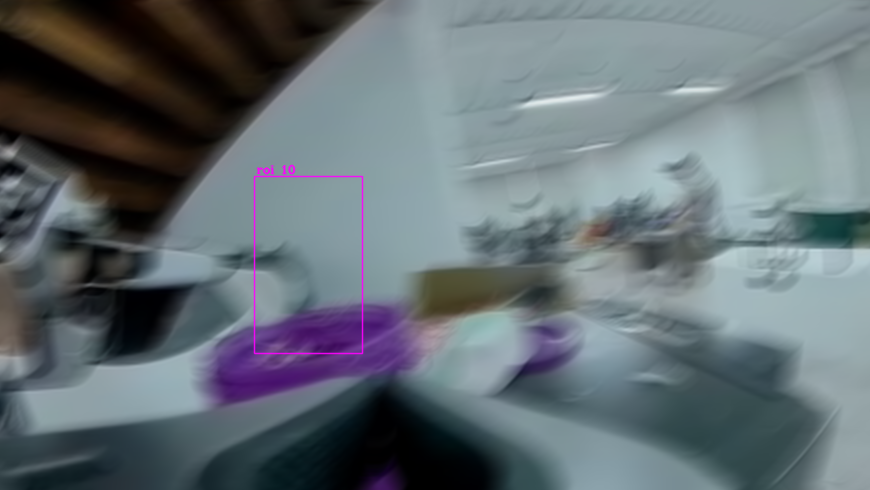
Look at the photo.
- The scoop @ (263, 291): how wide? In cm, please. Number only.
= 5.9
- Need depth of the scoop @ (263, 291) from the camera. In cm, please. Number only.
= 24.7
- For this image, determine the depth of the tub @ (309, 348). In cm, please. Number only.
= 28.9
